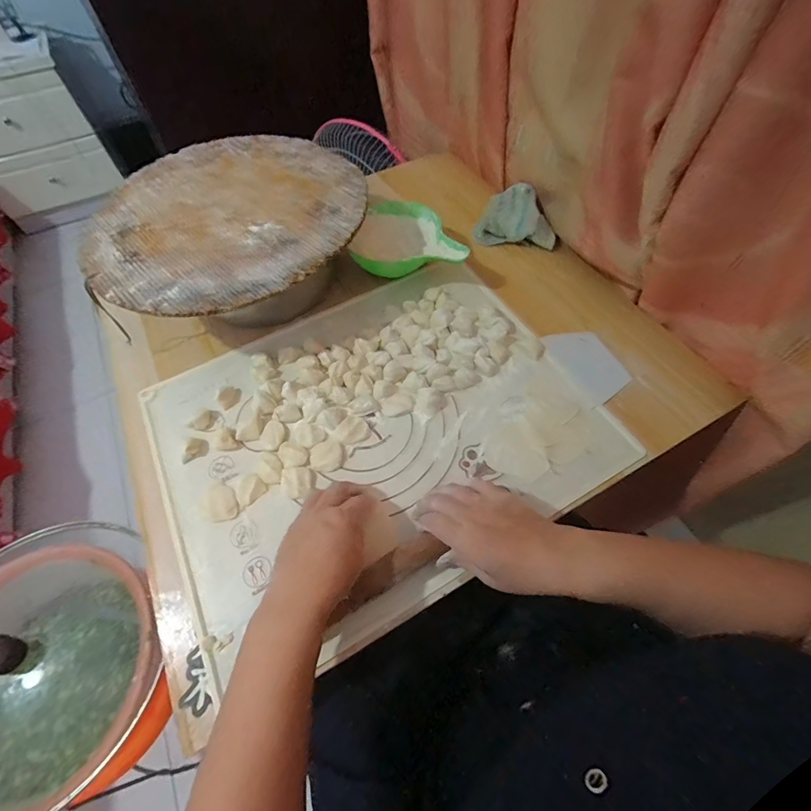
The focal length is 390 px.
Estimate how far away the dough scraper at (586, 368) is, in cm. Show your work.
Endpoints: (546, 336), (608, 401)
Actual span: about 12.0 cm
Apparent span = sqrt((608 - 546)^2 + (401 - 336)^2) = 90 px
Distance from the camera = focal length * actual span / apparent span = 390 * 12.0 / 90 = 52.0 cm
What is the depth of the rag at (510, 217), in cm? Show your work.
Endpoints: (473, 235), (556, 236)
Actual span: about 13.6 cm
Apparent span = sqrt((556 - 473)^2 + (236 - 235)^2) = 83 px
Distance from the camera = focal length * actual span / apparent span = 390 * 13.6 / 83 = 63.9 cm
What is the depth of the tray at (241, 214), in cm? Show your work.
Endpoints: (81, 271), (364, 177)
Actual span: about 38.9 cm
Apparent span = sqrt((364 - 81)^2 + (271 - 177)^2) = 298 px
Distance from the camera = focal length * actual span / apparent span = 390 * 38.9 / 298 = 50.9 cm
